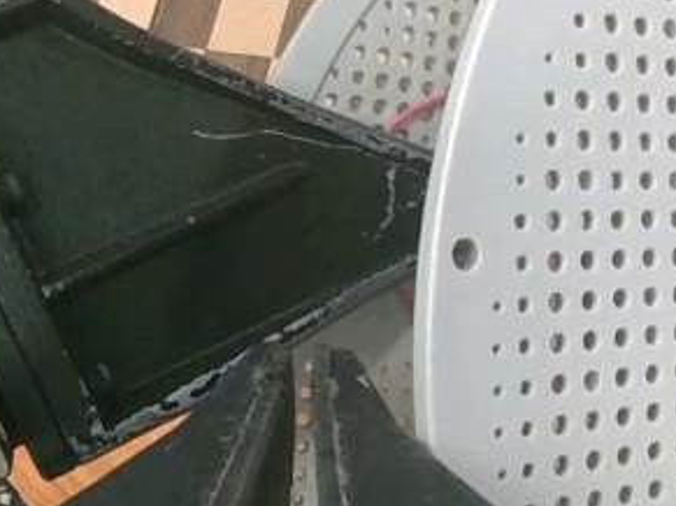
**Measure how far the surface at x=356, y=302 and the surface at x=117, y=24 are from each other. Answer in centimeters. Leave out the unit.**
5.7

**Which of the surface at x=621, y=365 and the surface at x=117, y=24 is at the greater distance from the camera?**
surface at x=117, y=24

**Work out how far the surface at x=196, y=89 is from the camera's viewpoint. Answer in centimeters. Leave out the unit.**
15.3

